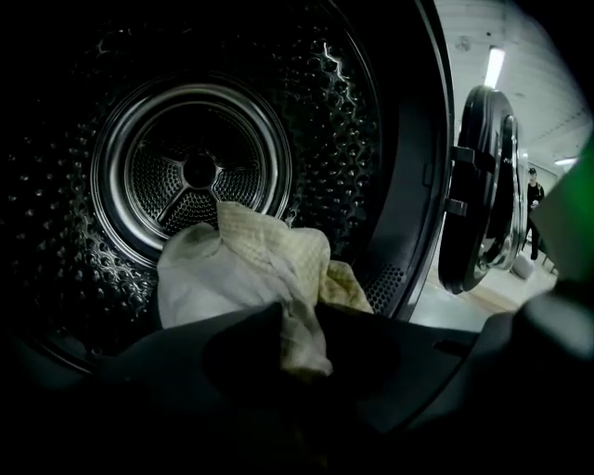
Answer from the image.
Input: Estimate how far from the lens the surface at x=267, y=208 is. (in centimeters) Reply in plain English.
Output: Looking through the camera, the surface at x=267, y=208 is about 47.0 cm away.
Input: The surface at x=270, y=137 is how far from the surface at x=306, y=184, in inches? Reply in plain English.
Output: Straight-line distance, the surface at x=306, y=184 to the surface at x=270, y=137: 7.5 in.
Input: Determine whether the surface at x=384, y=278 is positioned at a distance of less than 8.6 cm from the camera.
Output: No.
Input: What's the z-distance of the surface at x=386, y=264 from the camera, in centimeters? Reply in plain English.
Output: Measured from the camera, the surface at x=386, y=264 is 16.0 cm away.
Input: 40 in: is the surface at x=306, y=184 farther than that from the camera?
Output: No.
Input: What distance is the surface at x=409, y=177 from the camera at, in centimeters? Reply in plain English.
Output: Seen from the camera, the surface at x=409, y=177 lies at a depth of 14.5 cm.
